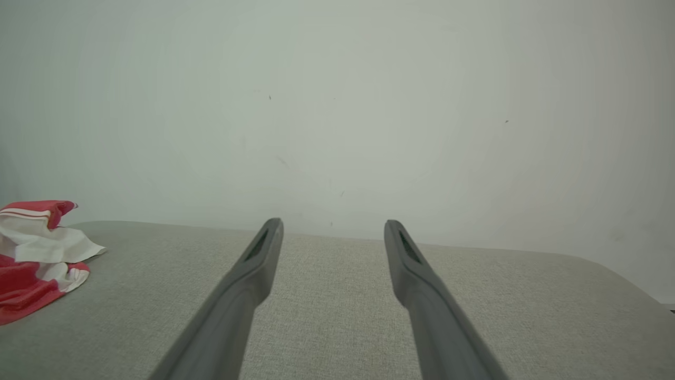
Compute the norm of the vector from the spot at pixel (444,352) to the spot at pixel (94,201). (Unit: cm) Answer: Straight line: 115.5 centimetres.
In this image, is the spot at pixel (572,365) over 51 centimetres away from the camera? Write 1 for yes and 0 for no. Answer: 0
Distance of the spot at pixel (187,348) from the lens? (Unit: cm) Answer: 6.9 centimetres, roughly.
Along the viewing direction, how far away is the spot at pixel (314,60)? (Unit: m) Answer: It's about 0.626 metres away.
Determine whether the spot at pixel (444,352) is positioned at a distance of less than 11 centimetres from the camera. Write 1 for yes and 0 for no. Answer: 1
